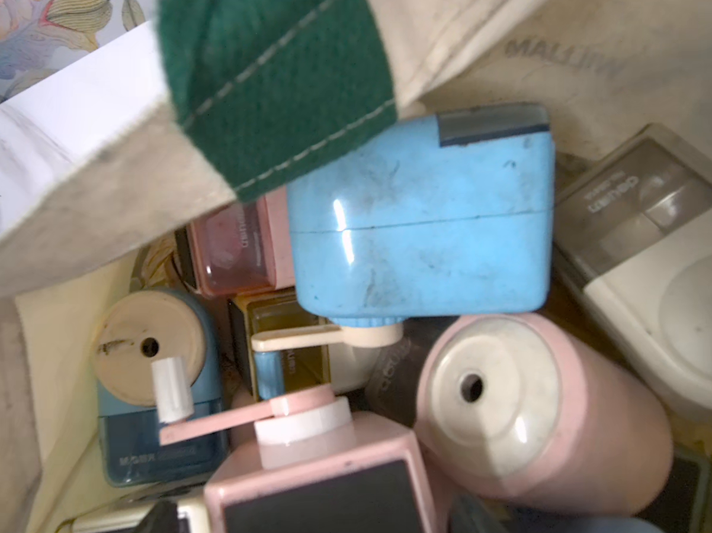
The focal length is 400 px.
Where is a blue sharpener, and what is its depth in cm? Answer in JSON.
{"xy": [422, 228], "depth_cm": 12.1}
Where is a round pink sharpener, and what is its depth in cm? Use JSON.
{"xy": [537, 418], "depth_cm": 10.8}
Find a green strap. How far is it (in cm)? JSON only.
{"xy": [273, 75], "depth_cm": 6.6}
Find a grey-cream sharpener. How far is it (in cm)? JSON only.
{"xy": [709, 284], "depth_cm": 10.3}
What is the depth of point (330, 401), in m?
0.10
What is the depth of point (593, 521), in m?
0.12
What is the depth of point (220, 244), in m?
0.17
